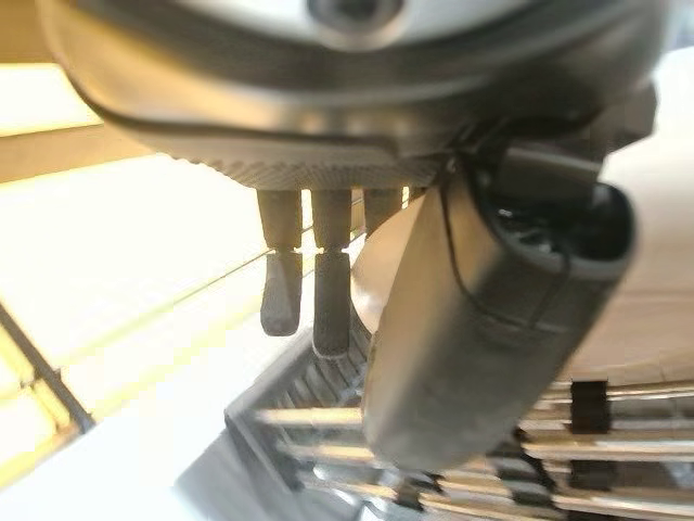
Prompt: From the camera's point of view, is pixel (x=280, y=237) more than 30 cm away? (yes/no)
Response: No

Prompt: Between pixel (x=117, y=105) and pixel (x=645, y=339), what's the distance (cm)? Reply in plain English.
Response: That's roughly 16.2 cm.

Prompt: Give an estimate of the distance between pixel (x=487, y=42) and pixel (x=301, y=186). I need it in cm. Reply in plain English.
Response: The distance is about 5.3 cm.

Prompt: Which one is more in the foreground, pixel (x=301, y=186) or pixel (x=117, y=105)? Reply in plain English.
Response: The nearer one is pixel (x=117, y=105).

